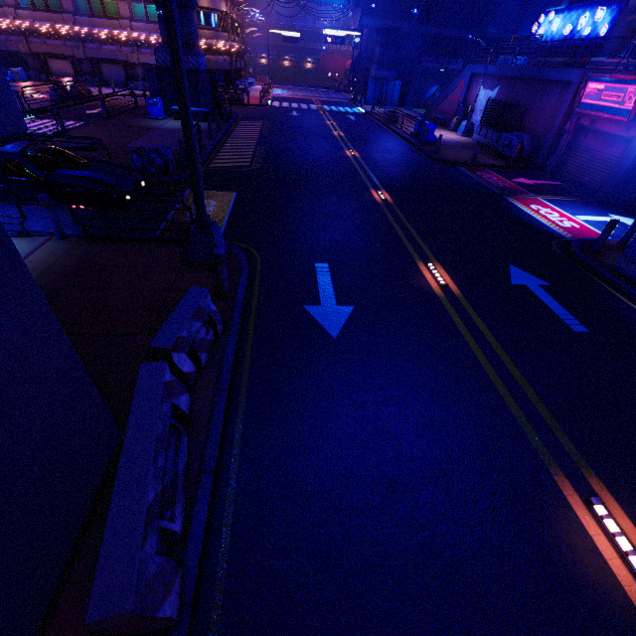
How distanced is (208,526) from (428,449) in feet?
9.98

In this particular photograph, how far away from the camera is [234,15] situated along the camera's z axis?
3700 cm

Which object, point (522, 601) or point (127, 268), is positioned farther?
point (127, 268)

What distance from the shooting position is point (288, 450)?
14.5 ft

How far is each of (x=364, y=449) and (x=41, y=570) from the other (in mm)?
3539

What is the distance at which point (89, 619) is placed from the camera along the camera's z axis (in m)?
2.22

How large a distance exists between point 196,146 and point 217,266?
2.52 m

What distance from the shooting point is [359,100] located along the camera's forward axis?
43.4 m

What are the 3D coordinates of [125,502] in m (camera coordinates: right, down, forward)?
(-1.70, 1.63, 2.80)

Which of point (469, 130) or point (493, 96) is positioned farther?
point (469, 130)

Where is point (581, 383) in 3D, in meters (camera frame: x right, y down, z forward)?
(4.85, 1.20, 5.84)

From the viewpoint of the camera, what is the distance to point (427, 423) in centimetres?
491

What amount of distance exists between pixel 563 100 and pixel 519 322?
1818cm

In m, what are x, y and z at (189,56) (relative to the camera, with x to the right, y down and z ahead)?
(-8.52, -17.33, 21.05)

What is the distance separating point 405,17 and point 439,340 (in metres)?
44.3

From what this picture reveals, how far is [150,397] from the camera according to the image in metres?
3.65

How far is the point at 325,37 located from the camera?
39.5 metres

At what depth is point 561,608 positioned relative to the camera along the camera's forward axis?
3.31m

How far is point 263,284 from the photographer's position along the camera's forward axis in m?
7.52

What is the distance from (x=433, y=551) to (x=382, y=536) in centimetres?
59

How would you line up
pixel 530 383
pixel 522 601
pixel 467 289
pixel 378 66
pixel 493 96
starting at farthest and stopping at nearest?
pixel 378 66 > pixel 493 96 > pixel 467 289 > pixel 530 383 > pixel 522 601

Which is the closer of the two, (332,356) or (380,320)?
(332,356)

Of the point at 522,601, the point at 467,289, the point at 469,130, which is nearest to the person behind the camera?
the point at 522,601
